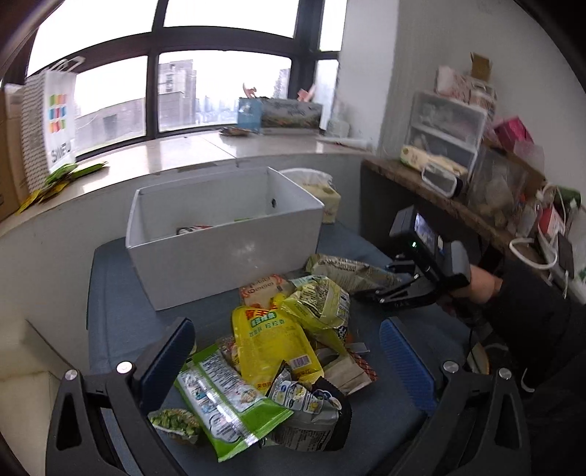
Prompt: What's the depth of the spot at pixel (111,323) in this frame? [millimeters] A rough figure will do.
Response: 254 mm or so.

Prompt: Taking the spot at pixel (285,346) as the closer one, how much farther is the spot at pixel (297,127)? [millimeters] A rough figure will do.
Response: Close to 608 mm.

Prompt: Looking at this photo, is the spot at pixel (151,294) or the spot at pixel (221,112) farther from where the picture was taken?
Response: Looks like the spot at pixel (221,112).

